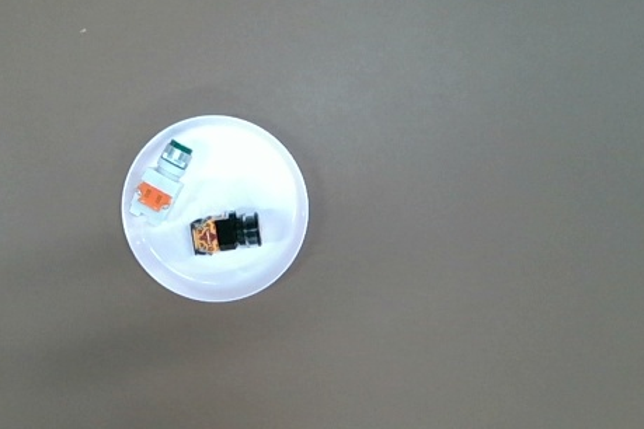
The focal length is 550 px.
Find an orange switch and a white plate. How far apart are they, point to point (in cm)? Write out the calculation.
Orange switch: at (223, 236), depth ≈ 52.8 cm
White plate: at (275, 167), depth ≈ 53.5 cm
Gap in the image plane ≈ 8.5 cm
Depth gap = 53.5 - 52.8 = 0.7 cm
Distance = sqrt(gap in the image plane^2 + depth gap^2) = sqrt(8.5^2 + 0.7^2) = 8.5 cm
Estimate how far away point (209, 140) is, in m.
0.53
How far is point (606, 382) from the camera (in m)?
0.57
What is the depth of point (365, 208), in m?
0.55
